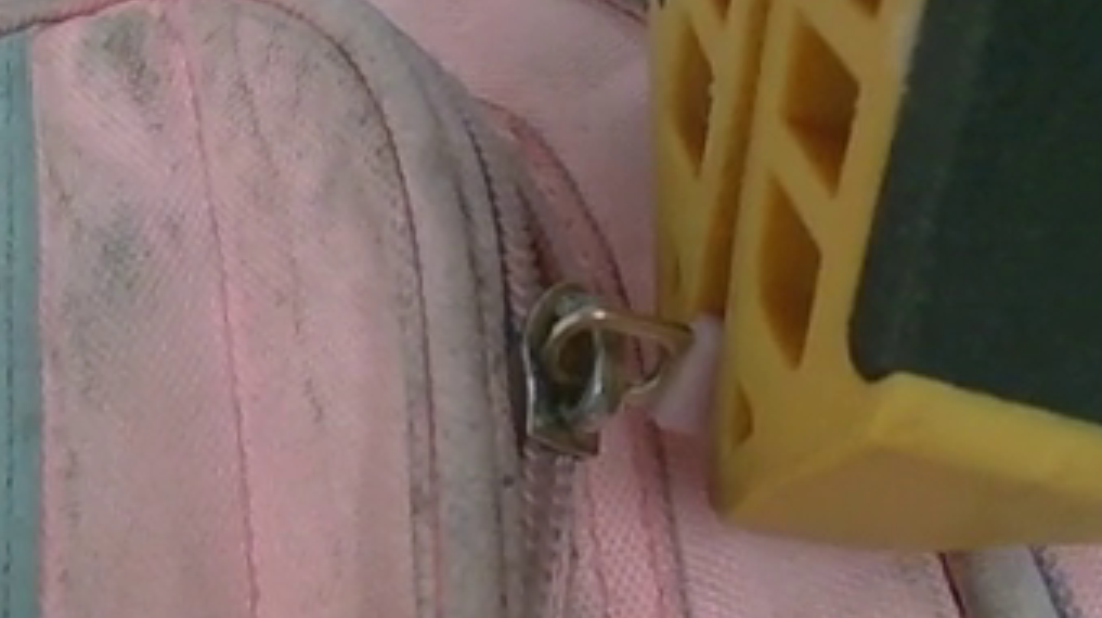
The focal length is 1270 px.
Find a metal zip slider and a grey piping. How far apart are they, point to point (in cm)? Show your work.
Metal zip slider: pixel (567, 369), depth ≈ 9.4 cm
Grey piping: pixel (450, 265), depth ≈ 9.7 cm
Difference across the image ≈ 1.2 cm
Depth difference = 9.7 - 9.4 = 0.3 cm
Distance = √(difference across the image² + depth difference²) = √(1.2² + 0.3²) = 1.2 cm
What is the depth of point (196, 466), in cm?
10.9
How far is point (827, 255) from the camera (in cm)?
6.9
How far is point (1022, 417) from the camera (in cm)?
6.5
